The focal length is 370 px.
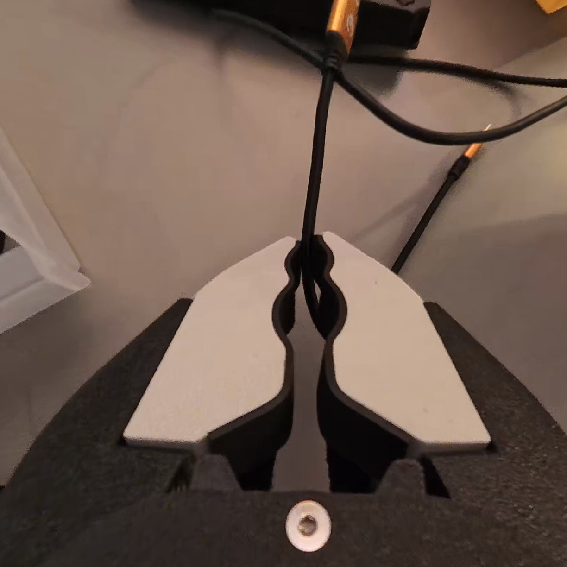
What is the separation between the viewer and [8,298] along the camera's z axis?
137mm

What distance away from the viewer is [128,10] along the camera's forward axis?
0.22 metres

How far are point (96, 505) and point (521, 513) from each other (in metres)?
0.06

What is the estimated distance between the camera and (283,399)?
72 millimetres

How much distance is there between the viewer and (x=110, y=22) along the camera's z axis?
0.702ft

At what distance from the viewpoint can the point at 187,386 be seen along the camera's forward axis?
7.5cm

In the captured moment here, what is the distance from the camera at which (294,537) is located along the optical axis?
5.2cm

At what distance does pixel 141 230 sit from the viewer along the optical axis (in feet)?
0.63

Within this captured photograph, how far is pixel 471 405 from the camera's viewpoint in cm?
6.9

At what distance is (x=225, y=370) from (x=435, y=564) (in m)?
0.05

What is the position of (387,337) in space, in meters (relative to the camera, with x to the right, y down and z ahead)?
(0.024, 0.012, 0.084)

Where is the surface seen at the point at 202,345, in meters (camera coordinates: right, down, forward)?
(-0.017, 0.013, 0.084)

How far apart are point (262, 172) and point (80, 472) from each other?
0.551 feet

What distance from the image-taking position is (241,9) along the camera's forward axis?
20.8cm

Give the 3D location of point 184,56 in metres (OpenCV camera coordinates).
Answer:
(-0.056, -0.131, 0.213)
